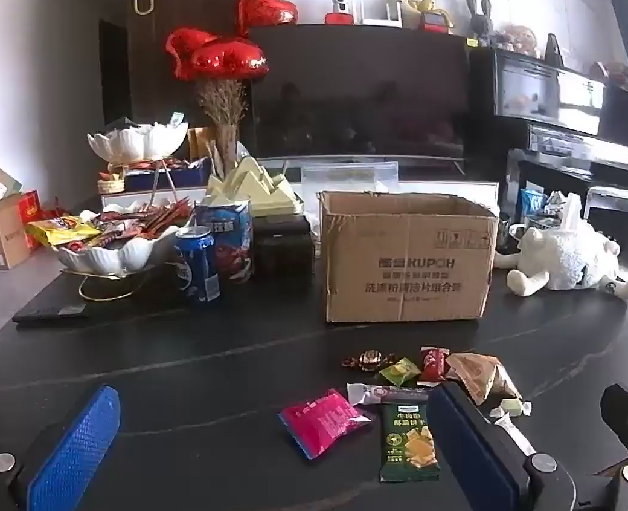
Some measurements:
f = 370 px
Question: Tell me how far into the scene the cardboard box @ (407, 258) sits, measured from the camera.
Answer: about 46.8 centimeters

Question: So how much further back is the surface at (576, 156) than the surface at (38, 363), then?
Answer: about 121.3 centimeters

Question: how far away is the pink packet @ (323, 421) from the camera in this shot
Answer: about 31.4 centimeters

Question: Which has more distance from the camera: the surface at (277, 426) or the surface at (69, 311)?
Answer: the surface at (69, 311)

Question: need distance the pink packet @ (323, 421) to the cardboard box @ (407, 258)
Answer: about 24.0 centimeters

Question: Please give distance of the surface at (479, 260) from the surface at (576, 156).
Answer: about 175.5 centimeters

